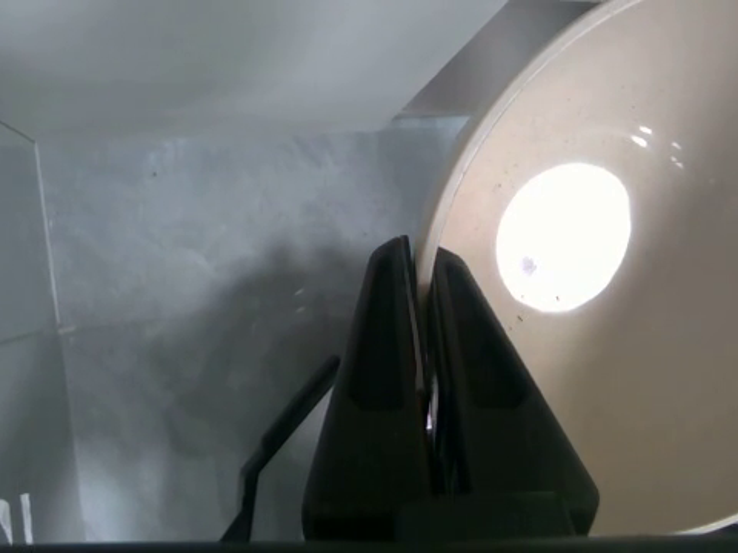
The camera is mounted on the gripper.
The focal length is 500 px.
depth reading for the point at (680,232)	16.2 centimeters
nearer the camera, the point at (704,155) or the point at (68,235)	the point at (704,155)
less depth (the point at (19,415) vs the point at (648,182))	the point at (648,182)
the point at (305,115) / the point at (612,463) distance	50.2 centimeters
larger camera distance the point at (305,115) or the point at (612,463)	the point at (305,115)
spatial distance the point at (19,415) to the point at (680,232)	61.2 centimeters
